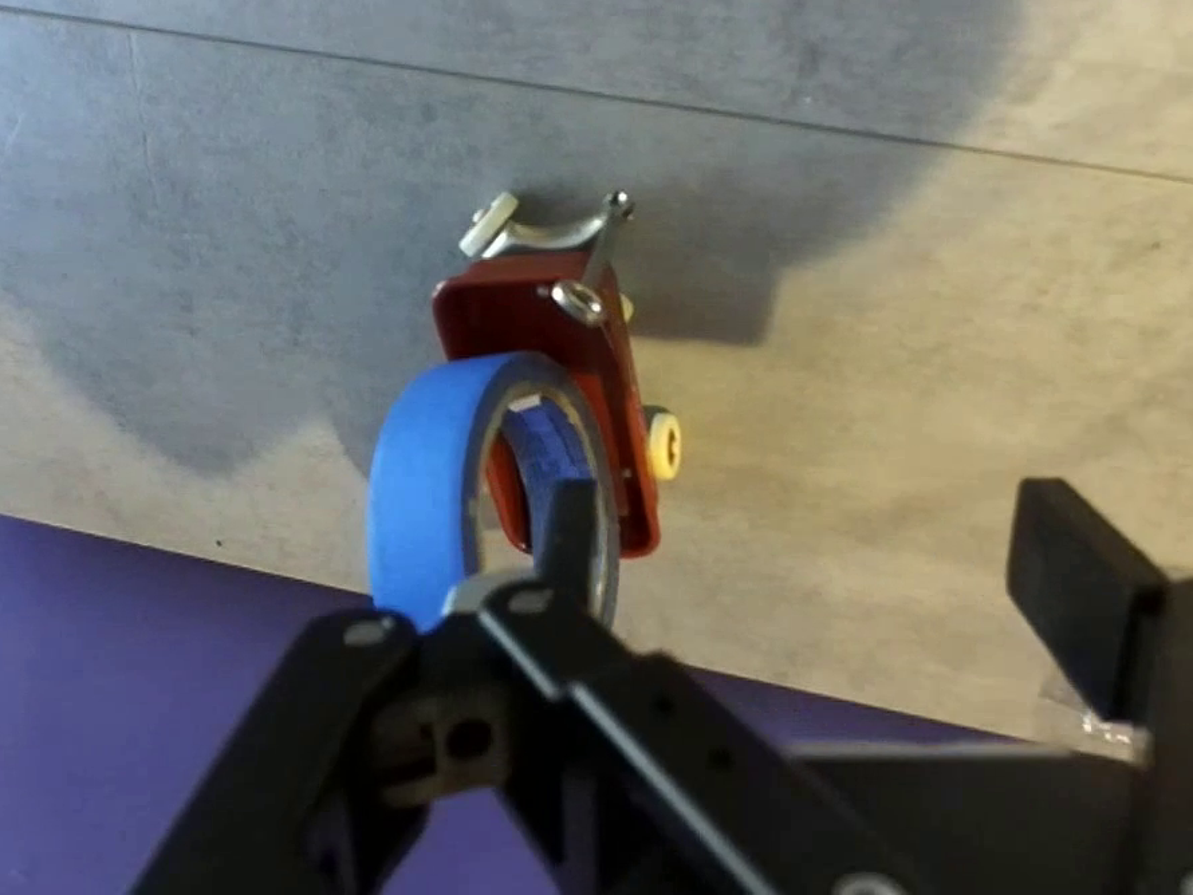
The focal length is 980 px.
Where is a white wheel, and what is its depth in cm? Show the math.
Location: (491, 220)
Edge pixels: (462, 252), (512, 194)
Span in the image = √((512 - 462)² + (252 - 194)²) = 77 px
True span ≈ 2.2 cm
Distance from the camera = focal length · true span / span in the image = 980 · 2.2 / 77 = 28.0 cm
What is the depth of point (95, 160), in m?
0.305
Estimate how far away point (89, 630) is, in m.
0.422
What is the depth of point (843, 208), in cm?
26.2
